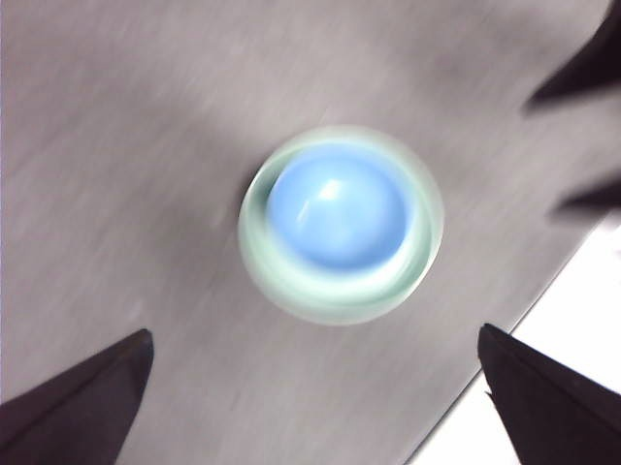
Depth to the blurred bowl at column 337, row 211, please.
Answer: 473 mm
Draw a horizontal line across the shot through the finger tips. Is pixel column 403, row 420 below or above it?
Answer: below
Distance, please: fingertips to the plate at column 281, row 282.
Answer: 331 mm
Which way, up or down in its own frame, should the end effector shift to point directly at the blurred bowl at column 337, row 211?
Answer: down
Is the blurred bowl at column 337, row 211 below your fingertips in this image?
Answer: no
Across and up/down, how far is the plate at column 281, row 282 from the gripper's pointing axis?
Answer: 38 mm to the left and 134 mm down
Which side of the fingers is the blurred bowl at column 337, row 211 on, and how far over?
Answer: 20 mm to the right
